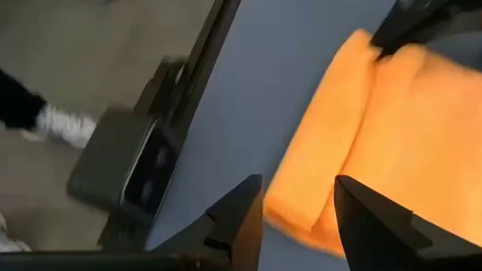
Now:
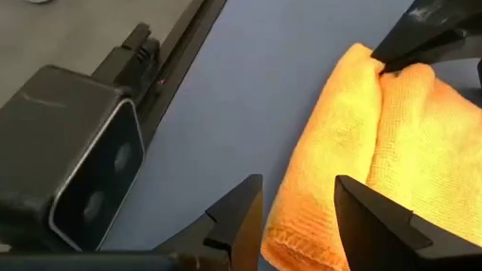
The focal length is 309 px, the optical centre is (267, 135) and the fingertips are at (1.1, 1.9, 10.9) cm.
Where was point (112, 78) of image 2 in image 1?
[147, 108]
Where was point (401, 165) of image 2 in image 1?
[385, 142]
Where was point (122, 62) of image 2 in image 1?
[153, 92]
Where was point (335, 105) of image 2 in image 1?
[329, 95]
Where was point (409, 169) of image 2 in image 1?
[393, 144]
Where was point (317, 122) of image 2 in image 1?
[313, 112]
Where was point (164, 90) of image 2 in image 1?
[193, 95]
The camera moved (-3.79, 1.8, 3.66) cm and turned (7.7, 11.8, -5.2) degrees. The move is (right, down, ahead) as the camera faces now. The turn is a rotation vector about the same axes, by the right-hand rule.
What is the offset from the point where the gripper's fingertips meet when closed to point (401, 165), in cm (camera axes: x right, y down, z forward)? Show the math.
Match in image 1: (385, 142)
Lens distortion: small
Corrected for the turn = (385, 142) rotated by (-7.7, -11.8, 5.2) degrees = (315, 190)
Parallax in x = 315 - 401 = -86 px
Pixels from centre = 315 - 267 = 48 px
Depth = (focal length * move right - pixels from centre * move ahead) / parallax = (309 * (-3.79) - 48 * 3.66) / (-86) = (-1171.11 - 175.68) / (-86) = -1346.79 / (-86) = 15.7 cm
Right of the camera = (x - centre x) * depth / focal length = (401 - 267) * 15.7 / 309 = 6.8 cm
Down from the camera = (y - centre y) * depth / focal length = (165 - 135) * 15.7 / 309 = 1.5 cm
Offset = (right, down, depth) - fingertips = (6.8, 1.5, 15.7) - (1.1, 1.9, 10.9) = (5.7, -0.4, 4.8) cm
Between the fingers? no
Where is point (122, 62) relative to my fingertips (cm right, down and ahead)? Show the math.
Match in image 1: (153, 92)
Lens distortion: small
Corrected for the turn = (153, 92) rotated by (-7.7, -11.8, 5.2) degrees = (79, 117)
Parallax in y = 117 - 62 = 55 px
Pixels from centre = 117 - 135 = -18 px
Depth = (focal length * move down - pixels from centre * move ahead) / parallax = (309 * 1.8 - (-18) * 3.66) / 55 = (556.2 - (-65.88)) / 55 = 622.08 / 55 = 11.3 cm
Right of the camera = (x - centre x) * depth / focal length = (122 - 267) * 11.3 / 309 = -5.3 cm
Down from the camera = (y - centre y) * depth / focal length = (62 - 135) * 11.3 / 309 = -2.7 cm
Offset = (right, down, depth) - fingertips = (-5.3, -2.7, 11.3) - (1.1, 1.9, 10.9) = (-6.4, -4.6, 0.4) cm
Between the fingers? no
